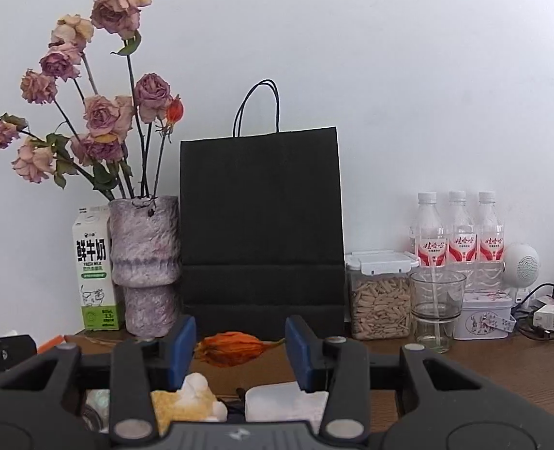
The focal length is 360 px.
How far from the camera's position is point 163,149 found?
0.65 meters

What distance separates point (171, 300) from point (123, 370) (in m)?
0.55

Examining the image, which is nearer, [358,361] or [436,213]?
[358,361]

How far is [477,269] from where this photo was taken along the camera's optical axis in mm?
560

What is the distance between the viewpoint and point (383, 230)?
2.047ft

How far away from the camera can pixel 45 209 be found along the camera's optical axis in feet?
2.30

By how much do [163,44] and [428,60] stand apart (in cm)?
52.3

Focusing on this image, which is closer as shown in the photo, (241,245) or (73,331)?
(241,245)

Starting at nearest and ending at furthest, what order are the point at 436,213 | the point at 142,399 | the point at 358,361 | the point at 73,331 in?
the point at 142,399 < the point at 358,361 < the point at 436,213 < the point at 73,331

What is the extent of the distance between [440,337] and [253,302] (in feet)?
0.94

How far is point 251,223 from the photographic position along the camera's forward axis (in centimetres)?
54.2

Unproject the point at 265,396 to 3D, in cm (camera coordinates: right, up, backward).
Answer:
(-0.6, -12.3, -23.9)

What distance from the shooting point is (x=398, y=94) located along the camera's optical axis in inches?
23.80

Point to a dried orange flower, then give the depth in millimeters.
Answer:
[233, 349], 136 millimeters

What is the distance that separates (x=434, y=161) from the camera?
60.5cm

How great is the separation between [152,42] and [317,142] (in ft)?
1.40

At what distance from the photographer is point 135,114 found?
1.604 ft

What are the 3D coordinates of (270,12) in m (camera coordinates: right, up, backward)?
(-0.004, 0.416, -0.617)
